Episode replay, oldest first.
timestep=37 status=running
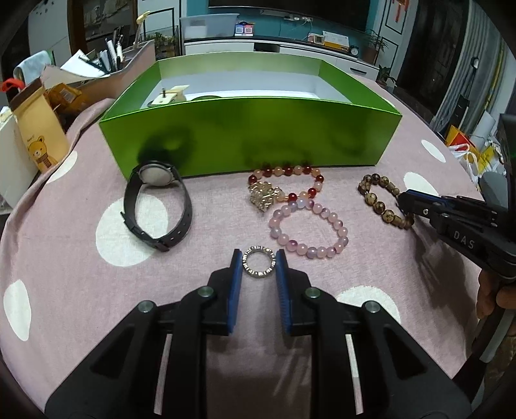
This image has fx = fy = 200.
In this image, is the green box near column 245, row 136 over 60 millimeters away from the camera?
Yes
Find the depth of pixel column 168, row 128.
Approximately 125 millimeters.
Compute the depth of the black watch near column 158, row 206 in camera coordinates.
I'd say 149 millimeters.
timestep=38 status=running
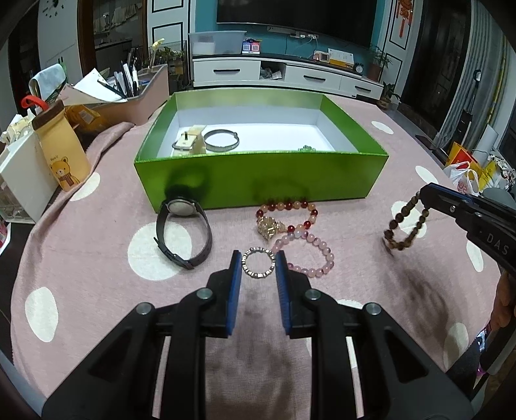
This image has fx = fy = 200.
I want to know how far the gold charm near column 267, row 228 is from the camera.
About 193 millimeters from the camera.
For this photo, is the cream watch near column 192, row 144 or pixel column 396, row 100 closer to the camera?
Looks like the cream watch near column 192, row 144.
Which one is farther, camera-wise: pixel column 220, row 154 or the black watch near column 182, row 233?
The black watch near column 182, row 233 is farther.
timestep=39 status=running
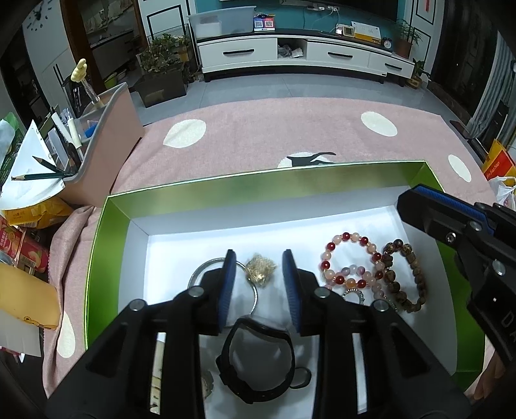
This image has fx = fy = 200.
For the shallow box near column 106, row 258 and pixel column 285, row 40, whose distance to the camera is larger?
Pixel column 285, row 40 is further.
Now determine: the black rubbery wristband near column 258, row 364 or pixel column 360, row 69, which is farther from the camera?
It would be pixel column 360, row 69.
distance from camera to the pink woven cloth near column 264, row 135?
258 millimeters or so.
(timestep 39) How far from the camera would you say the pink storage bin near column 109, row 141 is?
The pink storage bin near column 109, row 141 sits about 208 millimeters away.
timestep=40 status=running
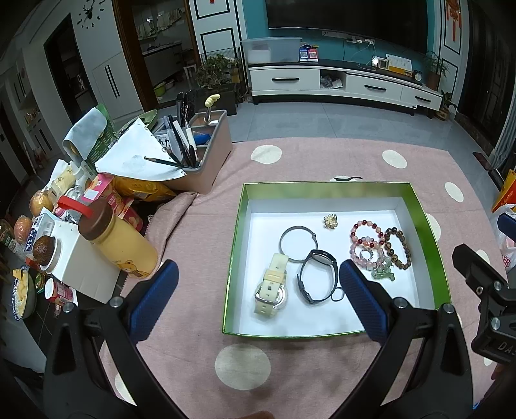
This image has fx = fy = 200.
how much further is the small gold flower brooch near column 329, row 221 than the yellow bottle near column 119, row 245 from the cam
By about 79 millimeters.
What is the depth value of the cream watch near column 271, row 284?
203 millimeters or so.
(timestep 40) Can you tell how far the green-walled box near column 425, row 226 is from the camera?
Roughly 208 millimeters from the viewpoint.
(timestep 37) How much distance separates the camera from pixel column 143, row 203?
Approximately 150 millimeters.
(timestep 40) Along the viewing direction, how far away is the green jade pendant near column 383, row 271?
Looks like 237 millimeters.
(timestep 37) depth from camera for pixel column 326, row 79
I'd estimate 267 millimeters.
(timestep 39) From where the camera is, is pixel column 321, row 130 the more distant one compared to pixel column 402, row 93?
No
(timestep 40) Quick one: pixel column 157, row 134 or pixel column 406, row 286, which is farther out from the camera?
It would be pixel column 157, row 134.
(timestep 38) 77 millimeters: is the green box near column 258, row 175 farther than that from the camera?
Yes
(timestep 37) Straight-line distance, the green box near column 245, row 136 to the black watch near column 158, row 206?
I get 91 millimeters.
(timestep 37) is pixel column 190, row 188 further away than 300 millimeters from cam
No
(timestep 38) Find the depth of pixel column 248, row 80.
1541 millimeters, roughly.
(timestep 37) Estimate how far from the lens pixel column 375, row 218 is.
Depth: 159 millimeters.
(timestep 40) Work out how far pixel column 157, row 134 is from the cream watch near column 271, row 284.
Just about 375 millimeters.
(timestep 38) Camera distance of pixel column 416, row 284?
168 millimeters or so.
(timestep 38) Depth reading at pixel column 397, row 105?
The depth is 2081 millimeters.
